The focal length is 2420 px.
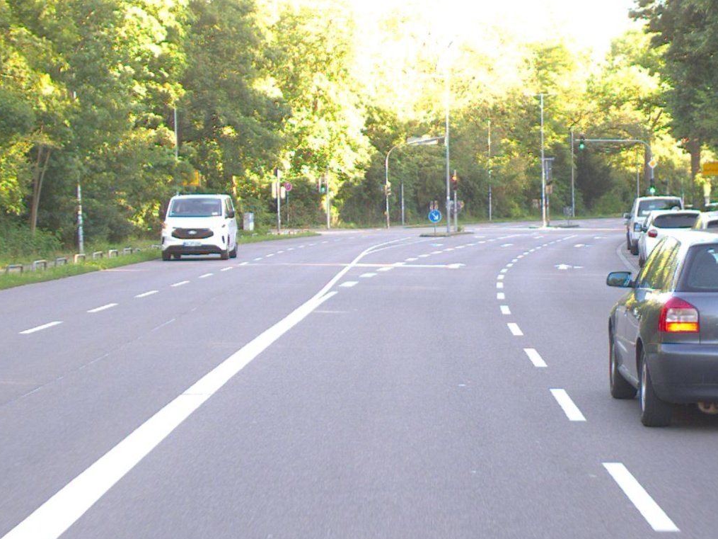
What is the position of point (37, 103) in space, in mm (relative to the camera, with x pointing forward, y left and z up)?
(59307, 7831, 4038)

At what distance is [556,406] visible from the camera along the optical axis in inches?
748

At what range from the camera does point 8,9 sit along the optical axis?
2330 inches

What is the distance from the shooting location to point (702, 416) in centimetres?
1605

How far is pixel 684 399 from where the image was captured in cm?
1588

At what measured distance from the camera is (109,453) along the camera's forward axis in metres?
15.2

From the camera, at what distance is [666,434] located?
54.8 ft

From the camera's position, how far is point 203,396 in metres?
19.8

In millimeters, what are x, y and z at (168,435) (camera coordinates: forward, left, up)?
(16393, 1281, -1114)

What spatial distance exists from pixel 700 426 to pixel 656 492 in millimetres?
2914

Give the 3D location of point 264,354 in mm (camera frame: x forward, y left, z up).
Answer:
(25356, 992, -878)

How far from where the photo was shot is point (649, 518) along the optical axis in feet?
39.9

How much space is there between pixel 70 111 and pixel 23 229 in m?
14.0

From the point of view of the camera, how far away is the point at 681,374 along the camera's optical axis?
15.8 metres
